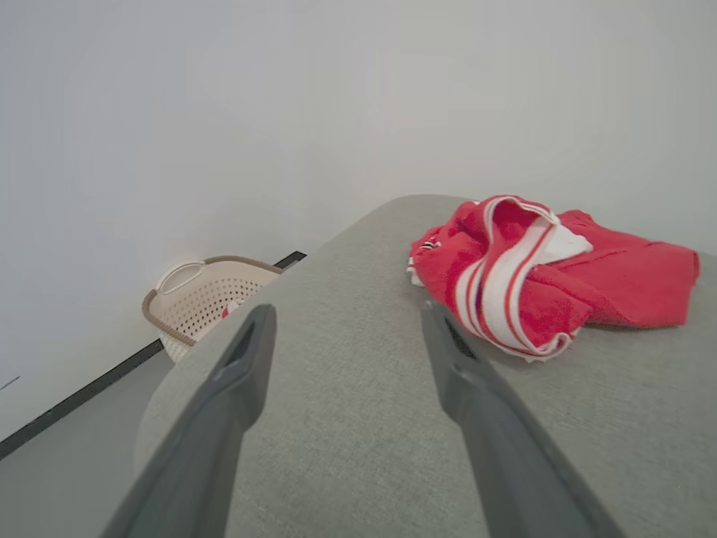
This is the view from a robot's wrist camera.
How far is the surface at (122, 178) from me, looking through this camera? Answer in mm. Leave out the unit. 591
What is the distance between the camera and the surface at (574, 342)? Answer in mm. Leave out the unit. 291
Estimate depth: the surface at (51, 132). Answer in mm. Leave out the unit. 486
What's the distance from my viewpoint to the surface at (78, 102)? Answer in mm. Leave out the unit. 502
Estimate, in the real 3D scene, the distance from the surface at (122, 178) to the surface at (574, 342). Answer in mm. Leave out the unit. 668
